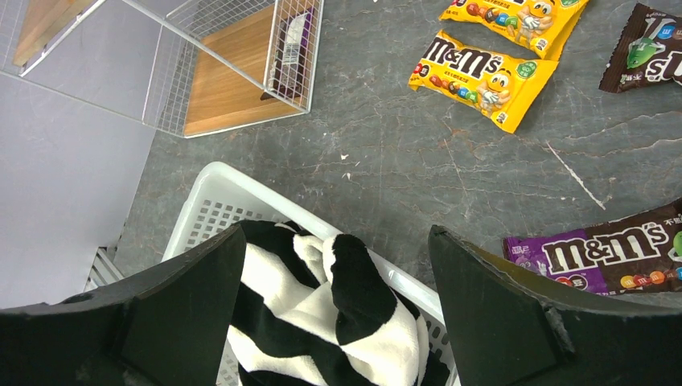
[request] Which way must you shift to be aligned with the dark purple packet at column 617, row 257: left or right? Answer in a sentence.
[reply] That's right.
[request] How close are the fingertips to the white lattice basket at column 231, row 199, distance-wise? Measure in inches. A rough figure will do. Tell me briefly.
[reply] 12 in in a straight line.
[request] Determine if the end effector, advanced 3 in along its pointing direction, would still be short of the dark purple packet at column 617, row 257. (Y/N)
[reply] N
